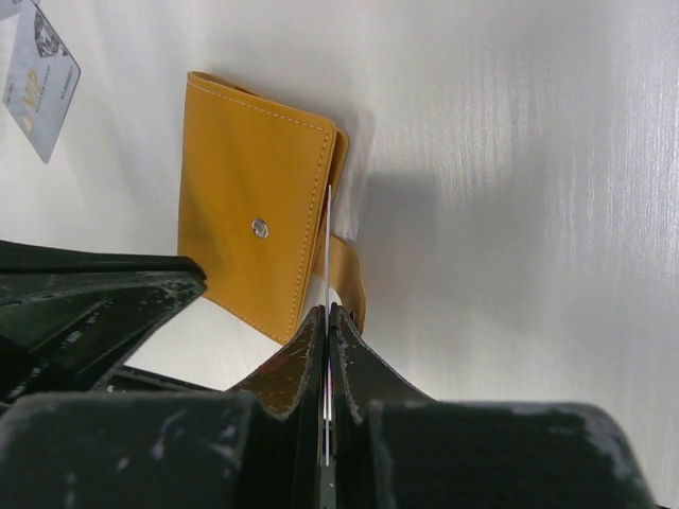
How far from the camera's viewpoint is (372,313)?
175 millimetres

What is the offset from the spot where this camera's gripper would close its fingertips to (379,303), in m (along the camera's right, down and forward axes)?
(0.020, -0.001, 0.023)

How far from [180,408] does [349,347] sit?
7.2 cm

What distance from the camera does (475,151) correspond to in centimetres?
13.3

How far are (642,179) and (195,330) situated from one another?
22.5cm

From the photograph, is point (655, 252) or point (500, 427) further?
point (655, 252)

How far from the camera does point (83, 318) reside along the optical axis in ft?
0.52

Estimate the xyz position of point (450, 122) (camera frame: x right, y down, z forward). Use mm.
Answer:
(36, -44, 134)

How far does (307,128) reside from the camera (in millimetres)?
141

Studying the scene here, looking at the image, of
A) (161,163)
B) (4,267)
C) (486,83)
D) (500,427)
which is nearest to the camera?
(500,427)

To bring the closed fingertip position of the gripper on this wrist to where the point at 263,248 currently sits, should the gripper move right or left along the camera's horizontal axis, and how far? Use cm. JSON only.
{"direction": "left", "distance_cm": 2.8}

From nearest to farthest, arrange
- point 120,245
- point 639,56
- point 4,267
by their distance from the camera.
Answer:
point 639,56 → point 4,267 → point 120,245

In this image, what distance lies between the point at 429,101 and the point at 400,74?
0.01 m

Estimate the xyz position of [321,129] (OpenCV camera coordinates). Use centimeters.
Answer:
(-0.6, -4.3, 13.8)

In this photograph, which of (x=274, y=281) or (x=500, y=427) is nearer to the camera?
(x=500, y=427)

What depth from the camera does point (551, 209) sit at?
0.13 metres

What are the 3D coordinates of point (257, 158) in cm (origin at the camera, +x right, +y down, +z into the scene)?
(-3.1, -3.8, 15.7)

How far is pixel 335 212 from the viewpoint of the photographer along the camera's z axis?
0.551 feet

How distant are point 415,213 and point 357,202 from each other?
0.079 ft

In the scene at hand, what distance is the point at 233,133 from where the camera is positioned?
15.9 cm

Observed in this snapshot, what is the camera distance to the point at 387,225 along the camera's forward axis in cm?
15.8

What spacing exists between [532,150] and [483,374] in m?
0.08

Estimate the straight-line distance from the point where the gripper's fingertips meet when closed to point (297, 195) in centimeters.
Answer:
4.5

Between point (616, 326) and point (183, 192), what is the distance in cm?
17.8

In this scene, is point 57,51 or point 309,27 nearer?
point 309,27

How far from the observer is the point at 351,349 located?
0.10 metres

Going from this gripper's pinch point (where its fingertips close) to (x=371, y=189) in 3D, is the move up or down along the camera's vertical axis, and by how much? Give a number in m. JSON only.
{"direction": "up", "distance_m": 0.046}
